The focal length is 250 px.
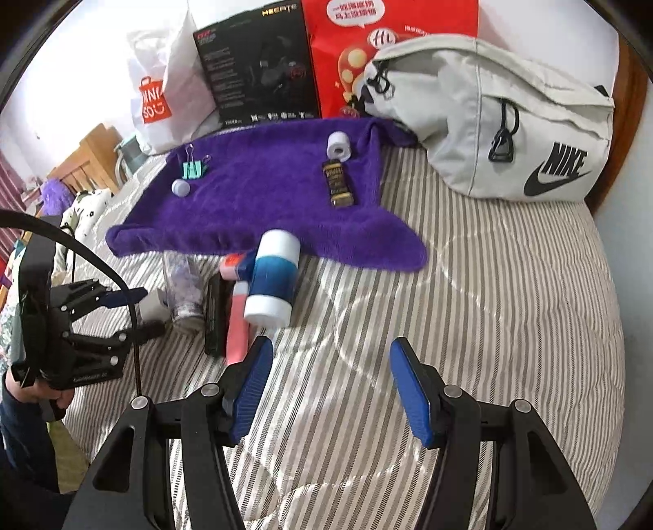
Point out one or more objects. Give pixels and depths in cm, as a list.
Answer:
- blue-and-white tube (272, 281): 18.3 cm

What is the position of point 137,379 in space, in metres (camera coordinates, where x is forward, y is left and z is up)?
(0.176, 0.190, -0.100)

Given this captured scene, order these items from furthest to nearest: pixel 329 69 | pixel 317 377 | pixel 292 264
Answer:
pixel 329 69 → pixel 292 264 → pixel 317 377

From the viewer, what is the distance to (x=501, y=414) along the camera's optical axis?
6.3cm

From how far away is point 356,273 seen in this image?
213 mm

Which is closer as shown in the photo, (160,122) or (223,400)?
(223,400)

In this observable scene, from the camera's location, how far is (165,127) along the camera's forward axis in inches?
13.66

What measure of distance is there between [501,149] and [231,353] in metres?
0.301

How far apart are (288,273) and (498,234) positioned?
214 mm

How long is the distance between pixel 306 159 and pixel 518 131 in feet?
0.839

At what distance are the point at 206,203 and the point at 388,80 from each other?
0.863 ft

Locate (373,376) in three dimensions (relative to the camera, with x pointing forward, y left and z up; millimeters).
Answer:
(169, -30, -71)

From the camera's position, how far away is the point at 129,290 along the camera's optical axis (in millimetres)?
203

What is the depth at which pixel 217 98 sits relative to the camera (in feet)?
1.151

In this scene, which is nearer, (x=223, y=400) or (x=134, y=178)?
(x=223, y=400)

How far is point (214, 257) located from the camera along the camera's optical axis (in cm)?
24.2

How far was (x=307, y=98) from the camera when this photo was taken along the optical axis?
33.1cm

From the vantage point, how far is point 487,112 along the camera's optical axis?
0.520 feet
